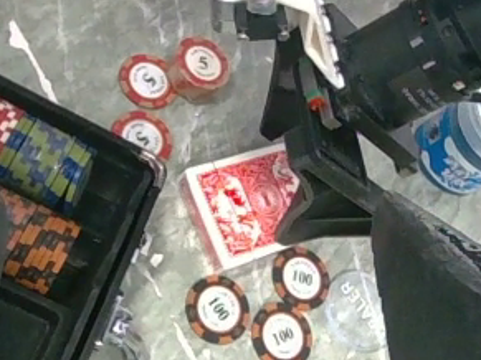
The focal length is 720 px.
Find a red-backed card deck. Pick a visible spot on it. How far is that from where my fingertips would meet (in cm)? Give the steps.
Where the fingertips would meet: pixel (187, 200), depth ≈ 14.9 cm
Red-backed card deck: pixel (240, 187), depth ≈ 44.4 cm
Ahead = object depth - fingertip depth = 44.4 - 14.9 = 29.5 cm
Right of the fingertips ≈ 2.1 cm
Down from the fingertips ≈ 2.6 cm
Straight-line distance = √(ahead² + right² + down²) = √(29.5² + 2.1² + 2.6²) = 29.7 cm
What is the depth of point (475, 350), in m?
0.089
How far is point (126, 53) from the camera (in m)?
0.476
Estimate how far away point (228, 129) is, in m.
0.481
